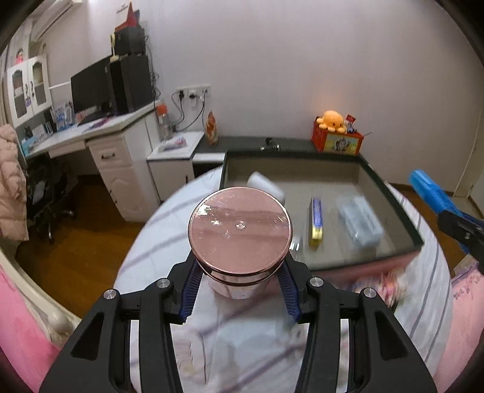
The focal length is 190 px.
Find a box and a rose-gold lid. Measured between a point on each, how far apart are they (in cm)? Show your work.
Box: pixel (306, 175), depth ≈ 34.5 cm
Rose-gold lid: pixel (239, 228), depth ≈ 8.7 cm
Offset across the image ≈ 14.7 cm
Depth offset = 34.5 - 8.7 = 25.8 cm
Straight-line distance = sqrt(offset across the image^2 + depth offset^2) = sqrt(14.7^2 + 25.8^2) = 29.7 cm
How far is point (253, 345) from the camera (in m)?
0.141
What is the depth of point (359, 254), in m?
0.210
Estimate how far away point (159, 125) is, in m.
1.141
